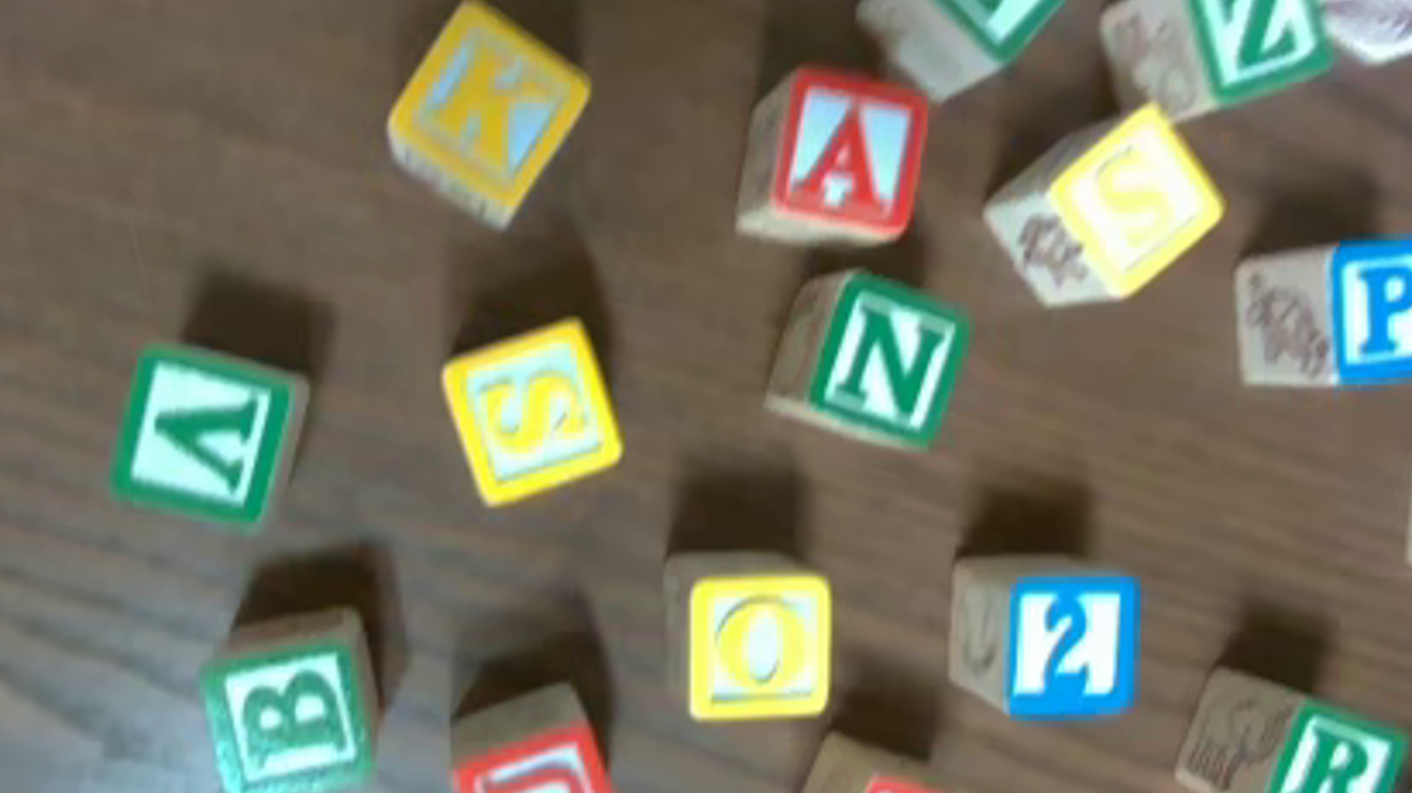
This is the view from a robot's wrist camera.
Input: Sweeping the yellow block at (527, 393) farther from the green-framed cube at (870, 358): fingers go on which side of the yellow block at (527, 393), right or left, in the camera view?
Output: right
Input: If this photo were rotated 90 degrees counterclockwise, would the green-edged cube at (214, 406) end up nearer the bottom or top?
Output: bottom
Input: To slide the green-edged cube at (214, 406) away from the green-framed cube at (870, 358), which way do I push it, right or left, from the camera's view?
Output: left
